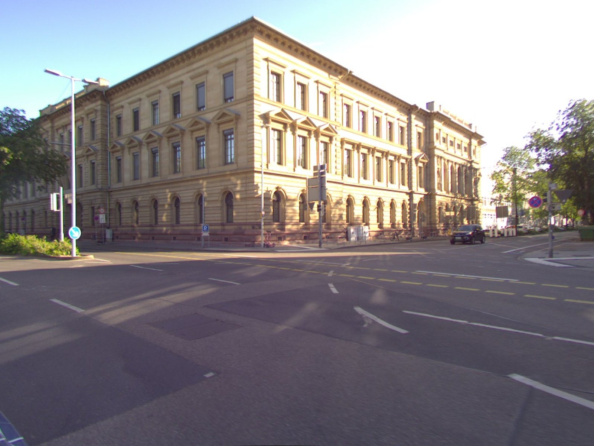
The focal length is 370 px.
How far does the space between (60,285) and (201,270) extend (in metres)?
4.20

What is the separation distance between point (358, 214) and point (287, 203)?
1118 centimetres

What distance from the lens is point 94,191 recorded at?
40.4m

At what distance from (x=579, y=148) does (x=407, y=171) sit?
17.1m

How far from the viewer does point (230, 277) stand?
10.6 m

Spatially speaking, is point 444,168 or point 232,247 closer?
point 232,247

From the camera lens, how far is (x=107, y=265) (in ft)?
46.7

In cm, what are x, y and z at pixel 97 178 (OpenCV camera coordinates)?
(-2227, -481, 4031)

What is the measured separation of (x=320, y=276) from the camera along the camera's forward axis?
35.5ft

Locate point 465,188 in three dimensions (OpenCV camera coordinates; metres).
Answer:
(27.80, -5.53, 62.59)

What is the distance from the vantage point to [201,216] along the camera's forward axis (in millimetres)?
32162

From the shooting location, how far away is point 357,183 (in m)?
39.0

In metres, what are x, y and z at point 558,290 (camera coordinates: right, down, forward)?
(5.69, 1.43, 8.37)

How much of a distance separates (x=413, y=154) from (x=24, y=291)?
4617 centimetres

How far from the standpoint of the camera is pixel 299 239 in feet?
102

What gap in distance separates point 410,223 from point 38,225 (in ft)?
173

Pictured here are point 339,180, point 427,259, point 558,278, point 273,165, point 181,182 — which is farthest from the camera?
point 339,180

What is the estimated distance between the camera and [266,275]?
37.1 feet

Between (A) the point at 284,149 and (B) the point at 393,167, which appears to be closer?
(A) the point at 284,149

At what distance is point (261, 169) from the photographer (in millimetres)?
27329

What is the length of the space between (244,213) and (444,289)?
2093 centimetres

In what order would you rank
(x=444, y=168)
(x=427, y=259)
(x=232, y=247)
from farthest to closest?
(x=444, y=168) → (x=232, y=247) → (x=427, y=259)
